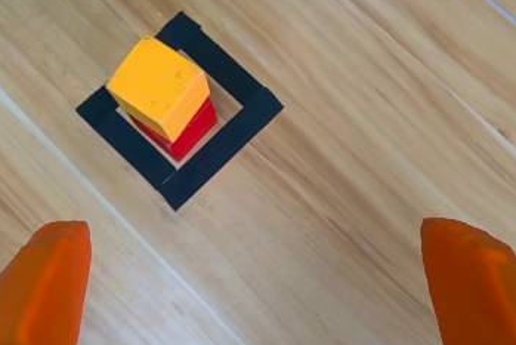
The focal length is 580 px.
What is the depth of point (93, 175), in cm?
39.5
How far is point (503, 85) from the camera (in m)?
0.389
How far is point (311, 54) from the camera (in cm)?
40.1
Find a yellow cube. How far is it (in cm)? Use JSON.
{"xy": [160, 88], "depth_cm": 31.8}
